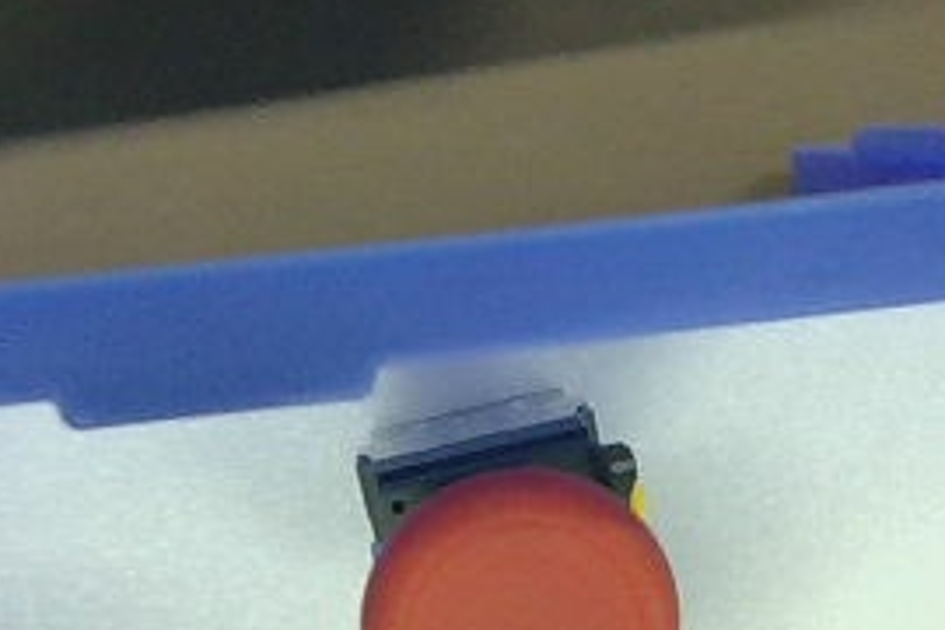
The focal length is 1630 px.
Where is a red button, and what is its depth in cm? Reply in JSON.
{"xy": [519, 610], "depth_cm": 19.2}
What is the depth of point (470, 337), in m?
0.15
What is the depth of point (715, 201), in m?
0.29
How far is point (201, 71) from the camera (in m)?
0.28
